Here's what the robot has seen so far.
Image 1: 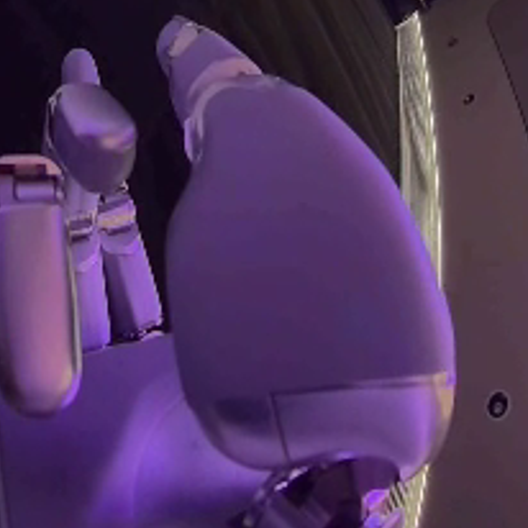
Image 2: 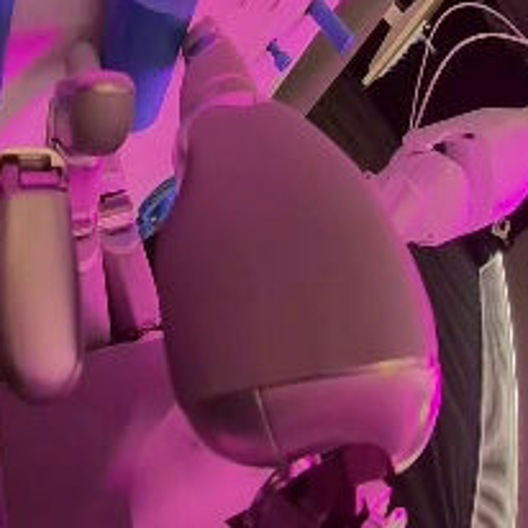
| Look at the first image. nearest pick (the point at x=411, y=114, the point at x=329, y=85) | The point at x=329, y=85. |
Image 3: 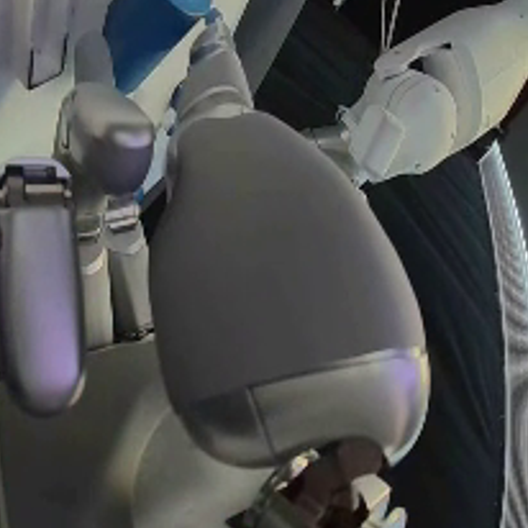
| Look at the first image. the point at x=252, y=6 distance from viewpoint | 1.01 m. |
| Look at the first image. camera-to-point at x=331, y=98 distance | 1.44 m. |
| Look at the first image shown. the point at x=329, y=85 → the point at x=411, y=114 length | 1.22 m. |
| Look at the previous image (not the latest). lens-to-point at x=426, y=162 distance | 0.39 m. |
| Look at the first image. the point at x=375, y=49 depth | 2.15 m. |
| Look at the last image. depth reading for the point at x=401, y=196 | 1.70 m. |
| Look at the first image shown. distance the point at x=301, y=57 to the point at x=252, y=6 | 0.31 m. |
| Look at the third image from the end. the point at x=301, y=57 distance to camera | 1.26 m. |
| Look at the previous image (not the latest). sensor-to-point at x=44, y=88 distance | 0.12 m. |
